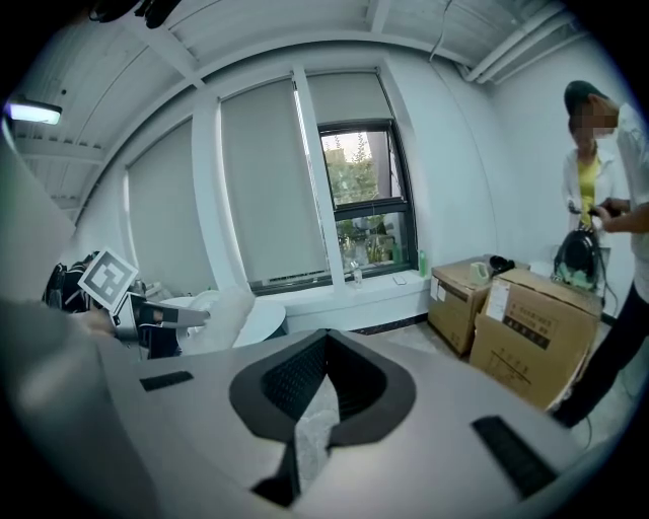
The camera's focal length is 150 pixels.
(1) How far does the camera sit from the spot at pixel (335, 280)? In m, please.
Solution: 1.134 meters
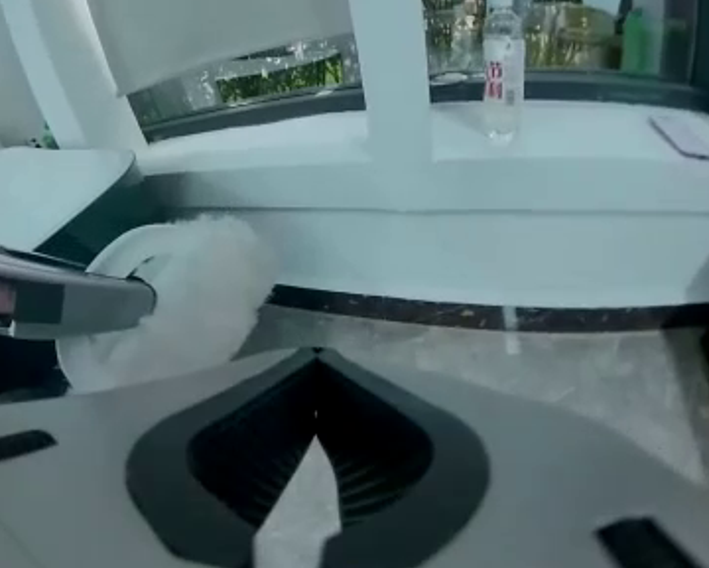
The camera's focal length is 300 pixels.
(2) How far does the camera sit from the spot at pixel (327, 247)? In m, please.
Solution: 0.625 meters
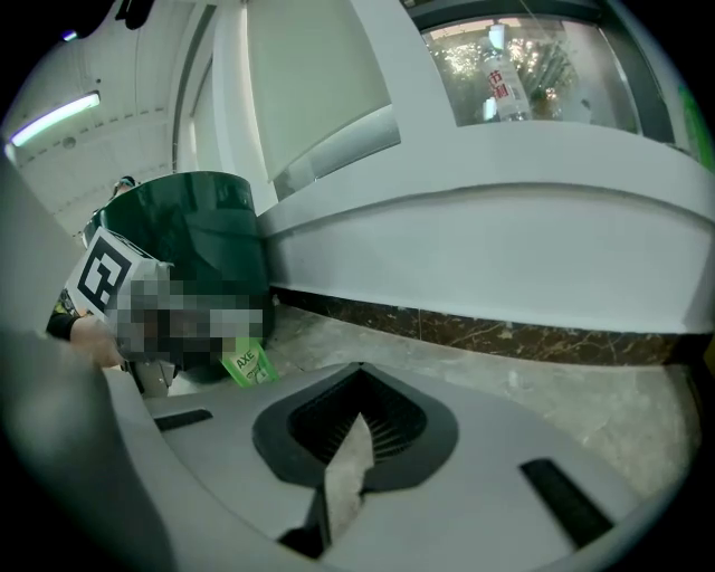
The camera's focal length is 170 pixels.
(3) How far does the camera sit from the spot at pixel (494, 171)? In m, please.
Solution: 0.179 meters
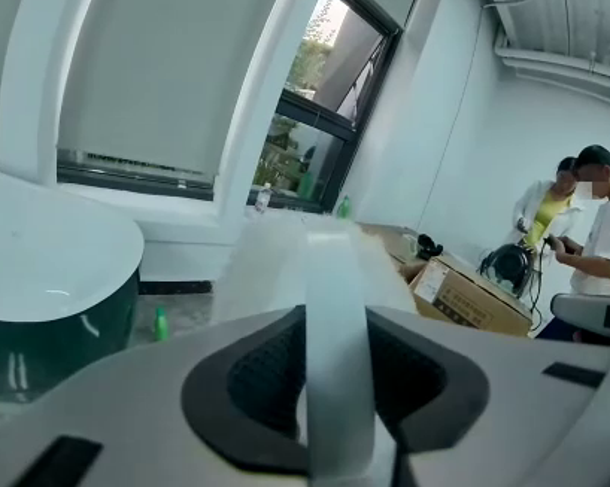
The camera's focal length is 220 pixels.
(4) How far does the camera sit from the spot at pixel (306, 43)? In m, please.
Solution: 1.024 meters
